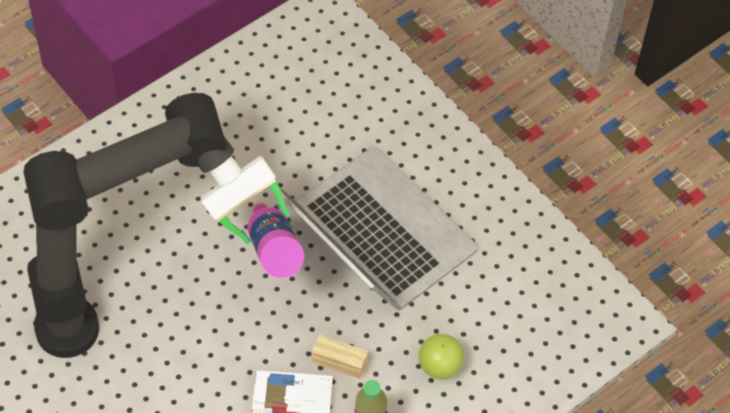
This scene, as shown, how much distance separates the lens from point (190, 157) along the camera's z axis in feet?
10.34

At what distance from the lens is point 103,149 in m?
3.02

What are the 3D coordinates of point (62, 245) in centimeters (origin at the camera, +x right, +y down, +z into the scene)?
(-51.3, 6.6, 303.7)

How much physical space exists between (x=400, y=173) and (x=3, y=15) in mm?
1683

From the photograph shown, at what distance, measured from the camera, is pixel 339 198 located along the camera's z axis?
11.520 feet

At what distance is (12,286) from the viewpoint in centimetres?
340.4

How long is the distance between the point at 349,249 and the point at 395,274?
103mm

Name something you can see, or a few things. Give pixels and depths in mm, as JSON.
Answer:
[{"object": "bottle", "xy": [275, 242], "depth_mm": 3099}]

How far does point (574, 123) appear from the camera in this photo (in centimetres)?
466.0

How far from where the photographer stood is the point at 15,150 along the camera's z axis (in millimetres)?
4571

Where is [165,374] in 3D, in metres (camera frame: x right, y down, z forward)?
(-0.369, 0.311, 3.316)

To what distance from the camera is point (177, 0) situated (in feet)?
14.02

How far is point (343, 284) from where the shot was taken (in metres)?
3.43

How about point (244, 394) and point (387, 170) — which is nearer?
point (244, 394)

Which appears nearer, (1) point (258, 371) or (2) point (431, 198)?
(1) point (258, 371)

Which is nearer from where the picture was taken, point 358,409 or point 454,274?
point 358,409

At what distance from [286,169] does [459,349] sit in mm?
543

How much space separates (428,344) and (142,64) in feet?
4.32
